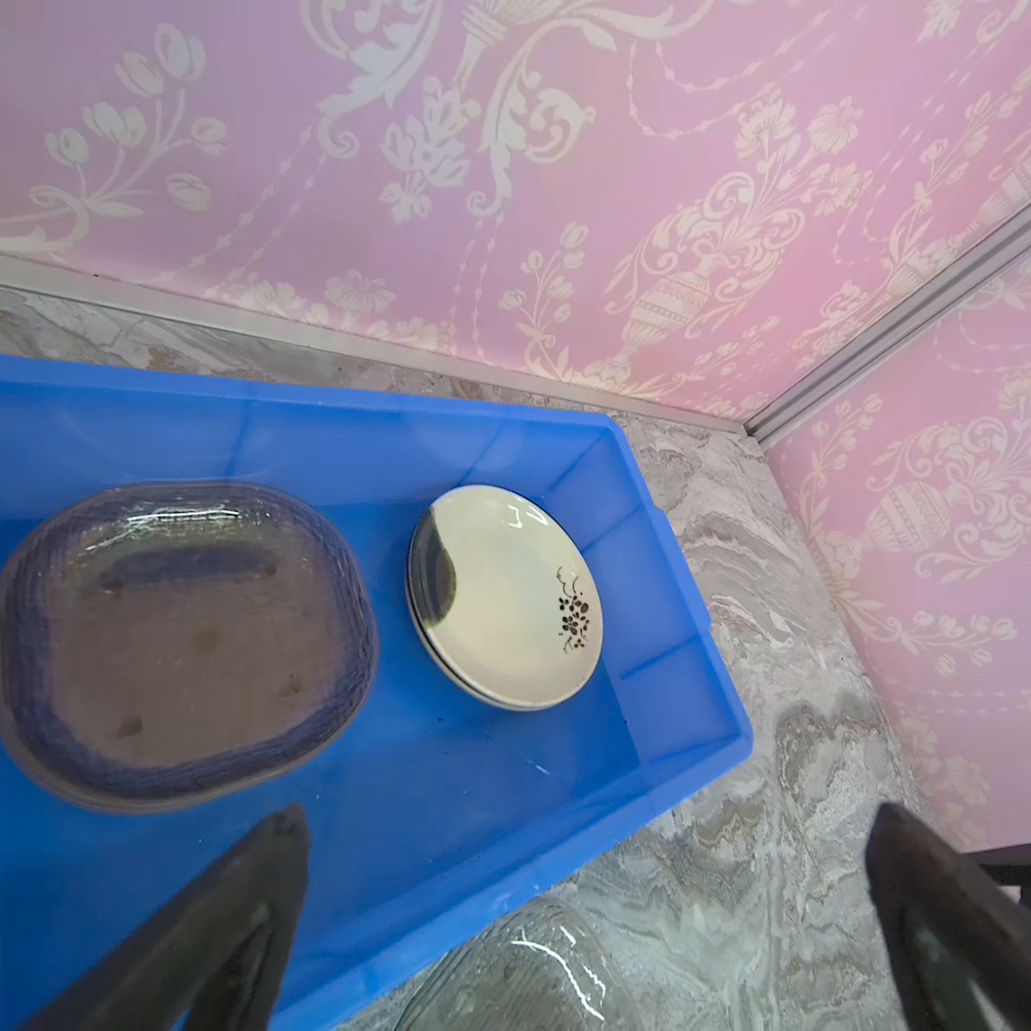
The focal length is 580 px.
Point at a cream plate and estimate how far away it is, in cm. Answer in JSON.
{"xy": [499, 582], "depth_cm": 40.4}
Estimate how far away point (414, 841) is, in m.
0.31
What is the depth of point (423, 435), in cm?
34.9
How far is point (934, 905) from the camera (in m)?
0.08
